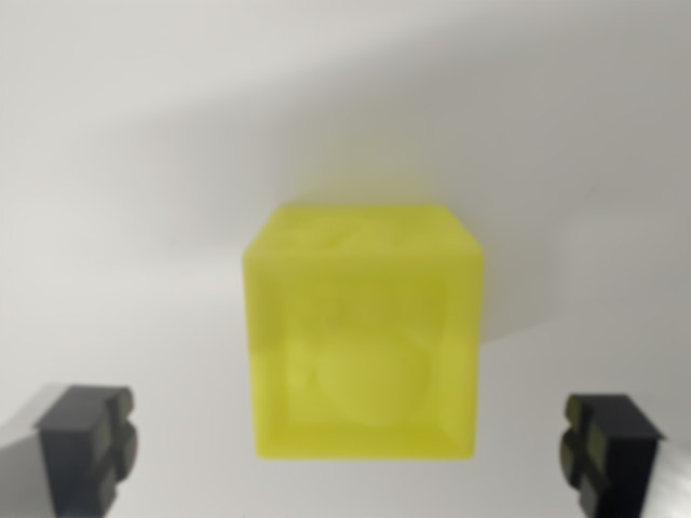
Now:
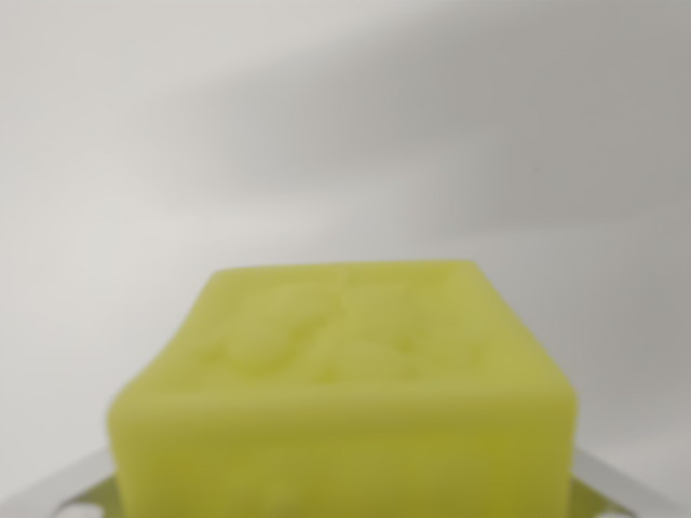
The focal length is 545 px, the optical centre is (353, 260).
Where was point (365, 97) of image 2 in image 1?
[381, 95]
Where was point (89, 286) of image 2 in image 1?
[27, 324]
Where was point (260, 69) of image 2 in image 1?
[247, 56]
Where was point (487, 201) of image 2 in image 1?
[530, 229]
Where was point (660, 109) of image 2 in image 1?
out of view
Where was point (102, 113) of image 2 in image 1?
[42, 108]
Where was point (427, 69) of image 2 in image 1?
[461, 61]
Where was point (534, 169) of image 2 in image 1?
[592, 192]
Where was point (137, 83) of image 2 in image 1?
[87, 70]
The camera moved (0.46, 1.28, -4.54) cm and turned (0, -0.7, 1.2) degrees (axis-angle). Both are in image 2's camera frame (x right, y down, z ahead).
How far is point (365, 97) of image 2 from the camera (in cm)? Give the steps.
Match in image 1: (381, 95)
Lens distortion: small
Corrected for the turn = (381, 95) rotated by (0, 0.7, -1.2) degrees = (384, 94)
Parallax in x = 384 − 365 = 19 px
Pixels from centre = 384 − 353 = 31 px
Depth = (focal length × move right − pixels from centre × move ahead) ÷ parallax = (545 × 0.46 − 31 × (-4.54)) ÷ 19 = (250.7 − (-140.74)) ÷ 19 = 391.44 ÷ 19 = 20.6 cm
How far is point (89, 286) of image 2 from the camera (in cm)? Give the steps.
Match in image 1: (27, 324)
Lens distortion: small
Corrected for the turn = (27, 324) rotated by (0, 0.7, -1.2) degrees = (37, 330)
Parallax in x = 37 − 89 = -52 px
Pixels from centre = 37 − 353 = -316 px
Depth = (focal length × move right − pixels from centre × move ahead) ÷ parallax = (545 × 0.46 − (-316) × (-4.54)) ÷ (-52) = (250.7 − 1434.64) ÷ (-52) = -1183.94 ÷ (-52) = 22.8 cm
